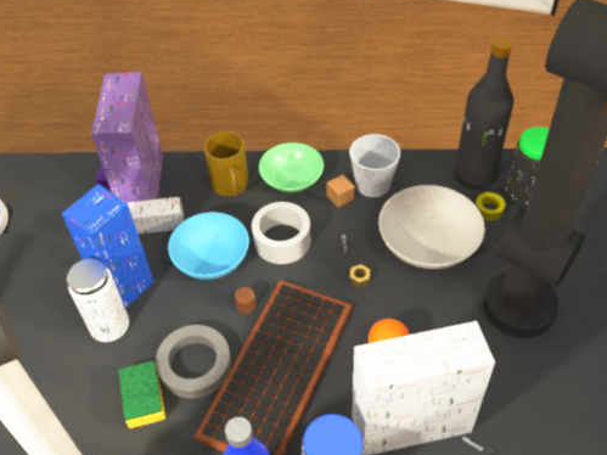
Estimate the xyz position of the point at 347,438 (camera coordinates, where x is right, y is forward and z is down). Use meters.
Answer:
(0.055, 0.943, 0.268)

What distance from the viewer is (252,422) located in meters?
1.08

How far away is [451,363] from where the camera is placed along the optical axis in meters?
0.92

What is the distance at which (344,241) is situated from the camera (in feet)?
4.24

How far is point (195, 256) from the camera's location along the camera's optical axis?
1288mm

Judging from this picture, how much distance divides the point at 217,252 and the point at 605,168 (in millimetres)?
733

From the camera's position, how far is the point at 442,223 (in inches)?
51.76

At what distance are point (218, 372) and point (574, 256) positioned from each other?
0.55 m

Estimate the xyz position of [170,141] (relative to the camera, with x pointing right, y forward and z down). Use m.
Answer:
(-0.451, 2.476, -0.292)

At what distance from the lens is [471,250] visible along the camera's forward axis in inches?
49.10

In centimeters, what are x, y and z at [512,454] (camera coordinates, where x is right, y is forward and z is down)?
(29.3, 105.6, 31.9)

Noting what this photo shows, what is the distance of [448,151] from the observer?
1.43m

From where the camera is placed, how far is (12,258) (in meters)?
1.30

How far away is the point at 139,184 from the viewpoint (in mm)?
1291

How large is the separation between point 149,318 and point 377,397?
0.46 m
